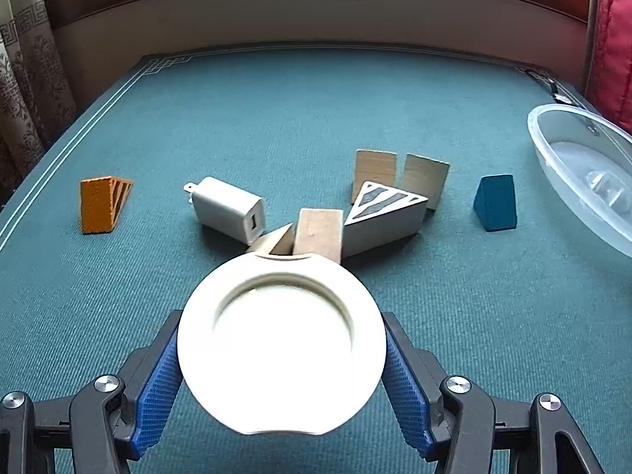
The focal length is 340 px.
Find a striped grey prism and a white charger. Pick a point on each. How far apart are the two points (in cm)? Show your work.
Striped grey prism: pixel (383, 215), depth ≈ 18.4 cm
White charger: pixel (225, 210), depth ≈ 19.8 cm
Difference in the image plane ≈ 8.9 cm
Depth difference = 19.8 - 18.4 = 1.4 cm
Straight-line distance = √(difference in the image plane² + depth difference²) = √(8.9² + 1.4²) = 9.0 cm
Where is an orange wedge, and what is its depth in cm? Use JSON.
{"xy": [104, 204], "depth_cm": 22.9}
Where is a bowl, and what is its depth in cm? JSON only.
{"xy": [556, 141], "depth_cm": 27.2}
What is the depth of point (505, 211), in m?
0.201
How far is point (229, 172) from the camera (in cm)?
26.6
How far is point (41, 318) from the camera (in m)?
0.180
